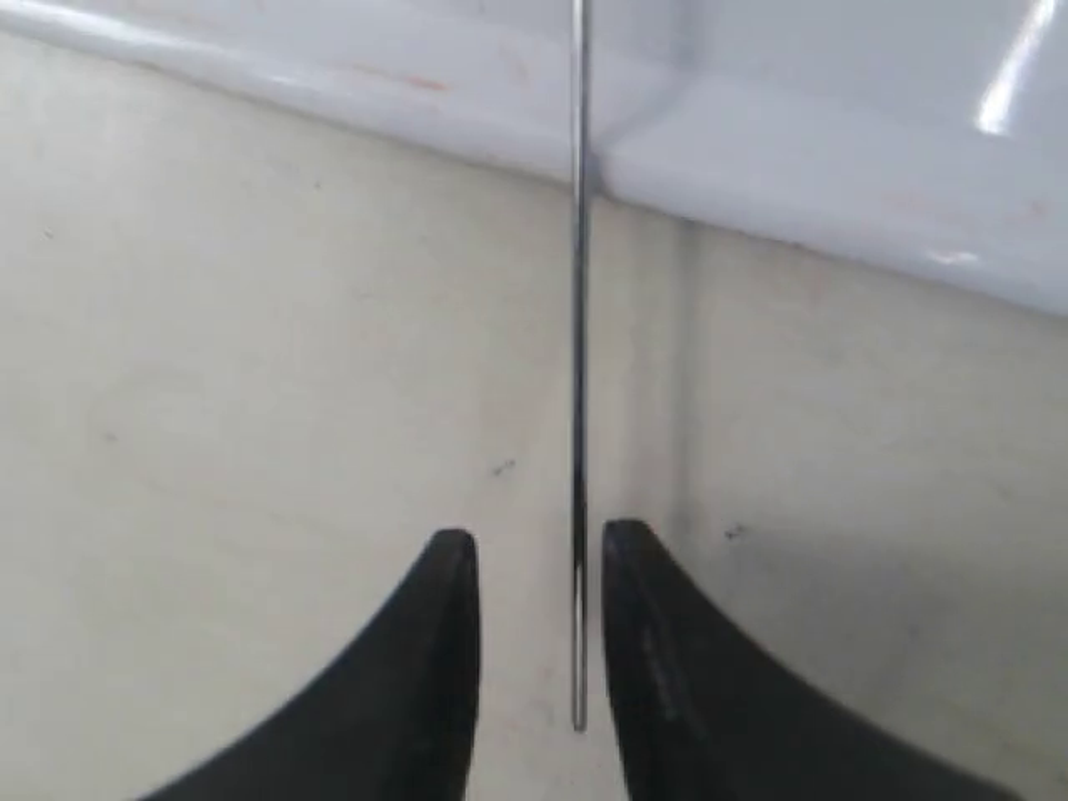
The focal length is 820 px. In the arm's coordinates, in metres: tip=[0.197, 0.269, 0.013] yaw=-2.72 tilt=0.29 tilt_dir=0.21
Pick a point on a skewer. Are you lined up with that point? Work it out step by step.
Skewer: pixel (579, 334)
Where the gripper would land: (573, 530)
Error right in the picture: about 0.000 m
Error up in the picture: about 0.033 m
Picture right, in the arm's axes = (cos(yaw), sin(yaw)) = (cos(-2.72), sin(-2.72)) = (-0.912, -0.409)
Picture up, in the arm's axes = (-sin(yaw), cos(yaw)) = (0.409, -0.912)
Move = error right * picture right + error up * picture up = 0.000 * (-0.912, -0.409) + 0.033 * (0.409, -0.912) = (0.013, -0.030) m
Goal = tip + move = (0.197, 0.269) + (0.013, -0.030) = (0.210, 0.239) m
Length of the move = sqrt(0.013^2 + (-0.030)^2) = 0.033 m
Lined up (within 0.02 m)? 0.033 >= 0.02, so no
